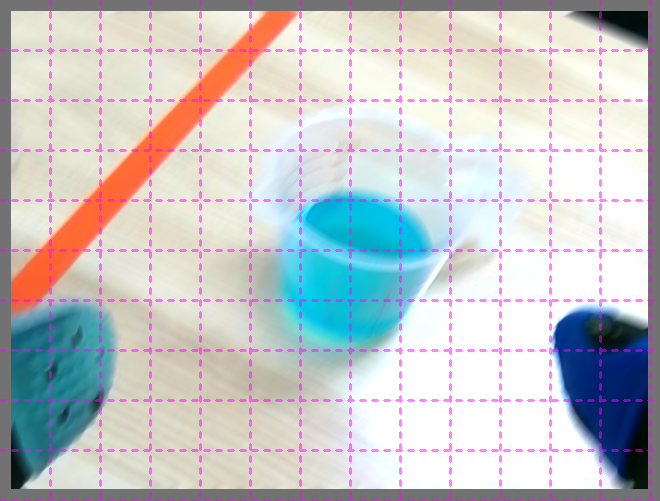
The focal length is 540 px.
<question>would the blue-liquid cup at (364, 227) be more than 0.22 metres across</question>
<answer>No</answer>
